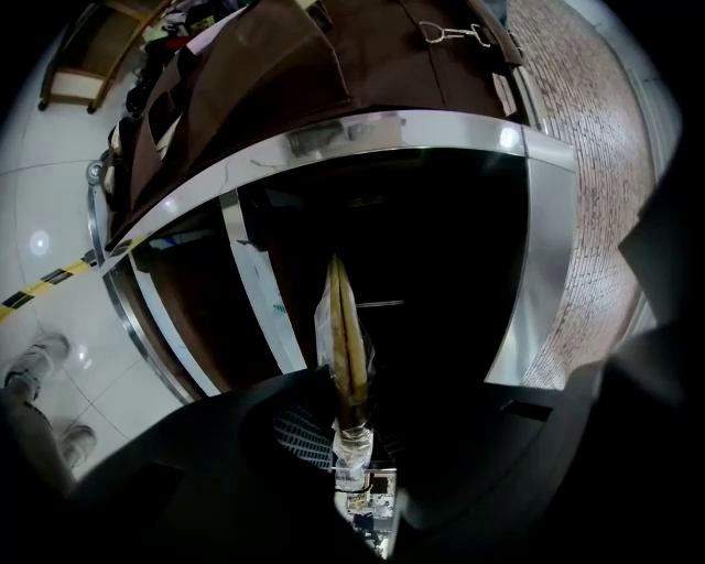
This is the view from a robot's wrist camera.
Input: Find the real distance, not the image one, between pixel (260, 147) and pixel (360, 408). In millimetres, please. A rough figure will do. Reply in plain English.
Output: distance from pixel (260, 147) to pixel (360, 408) is roughly 174 mm
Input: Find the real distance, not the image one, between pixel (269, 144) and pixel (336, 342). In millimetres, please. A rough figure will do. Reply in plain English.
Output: distance from pixel (269, 144) to pixel (336, 342) is roughly 132 mm
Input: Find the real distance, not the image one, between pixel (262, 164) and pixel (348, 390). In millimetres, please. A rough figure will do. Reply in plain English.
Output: distance from pixel (262, 164) to pixel (348, 390) is roughly 151 mm
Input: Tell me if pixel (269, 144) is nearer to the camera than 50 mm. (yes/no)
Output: no
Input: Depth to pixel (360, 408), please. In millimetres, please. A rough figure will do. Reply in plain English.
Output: From where the picture was taken, pixel (360, 408) is about 81 mm away.
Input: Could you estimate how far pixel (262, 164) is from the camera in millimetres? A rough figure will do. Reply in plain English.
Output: Pixel (262, 164) appears at a camera distance of 91 mm.
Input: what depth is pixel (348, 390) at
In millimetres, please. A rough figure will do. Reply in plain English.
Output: Seen from the camera, pixel (348, 390) lies at a depth of 83 mm.
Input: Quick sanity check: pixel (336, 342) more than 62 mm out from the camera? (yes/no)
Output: yes
